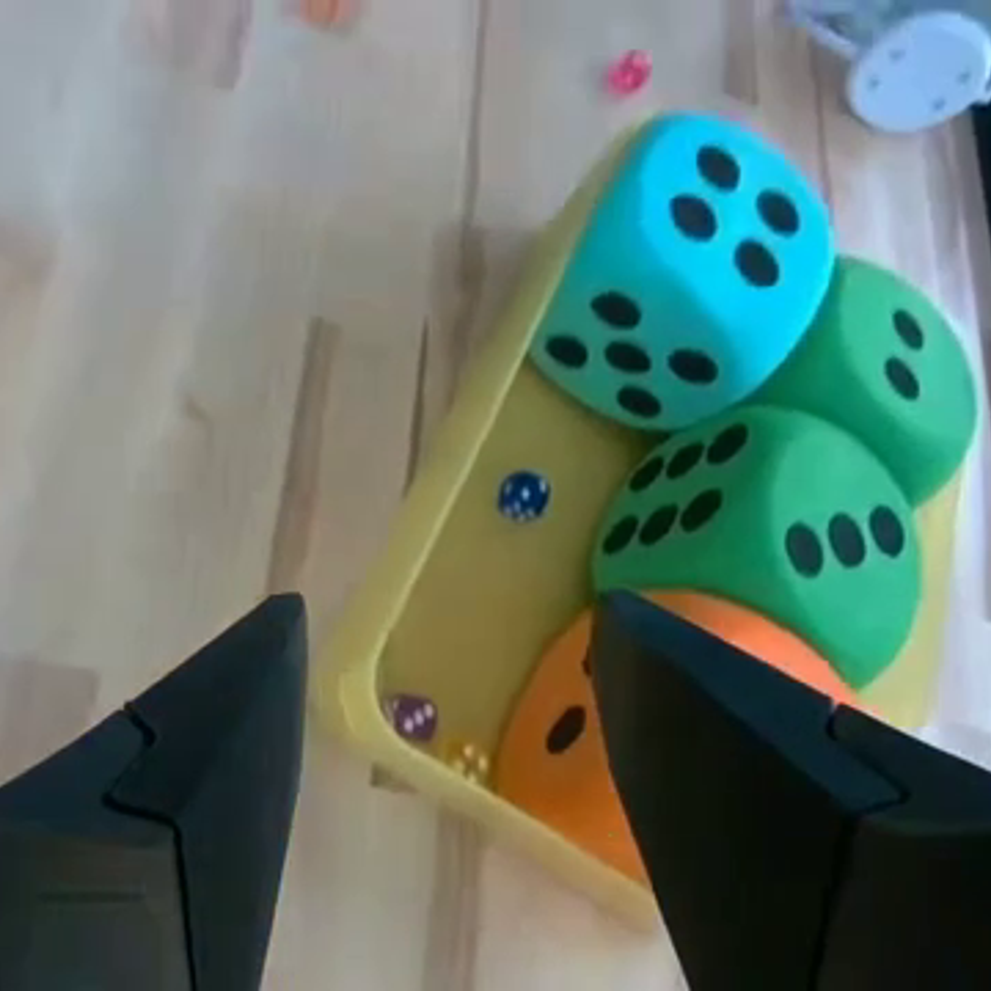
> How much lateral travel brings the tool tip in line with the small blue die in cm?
The left-right offset of the small blue die with respect to the end effector is 4.2 cm right.
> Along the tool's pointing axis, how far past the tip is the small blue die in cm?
Looking down the gripper's axis, the fingertips are behind the small blue die by 21.5 cm.
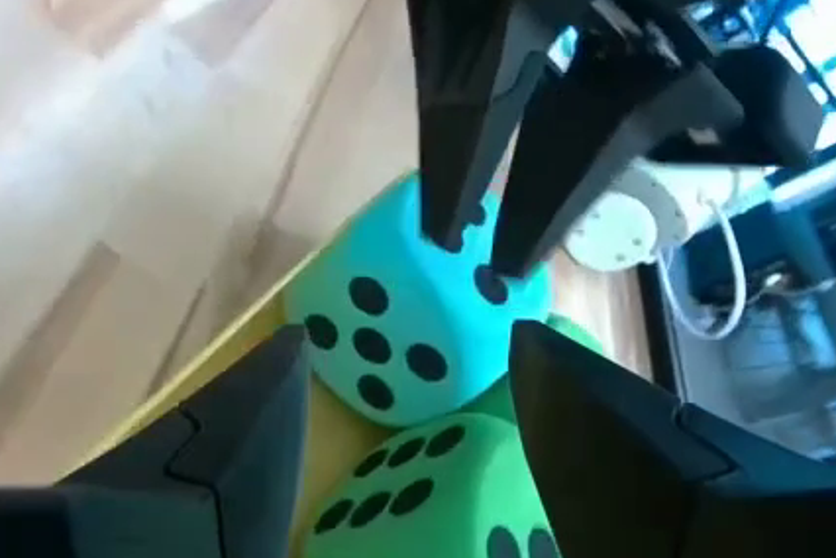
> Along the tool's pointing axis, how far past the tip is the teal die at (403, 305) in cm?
Looking down the gripper's axis, the fingertips are behind the teal die at (403, 305) by 11.6 cm.
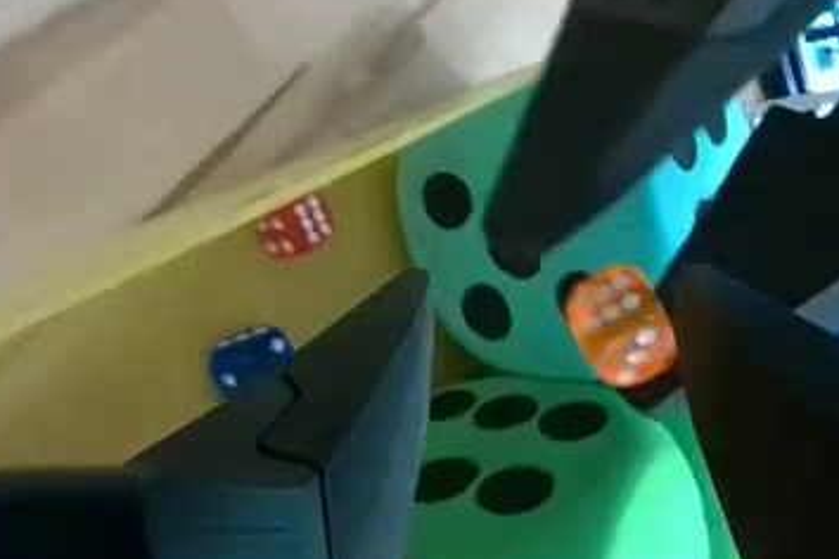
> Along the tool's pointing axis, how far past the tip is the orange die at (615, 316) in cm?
Looking down the gripper's axis, the fingertips are behind the orange die at (615, 316) by 1.5 cm.
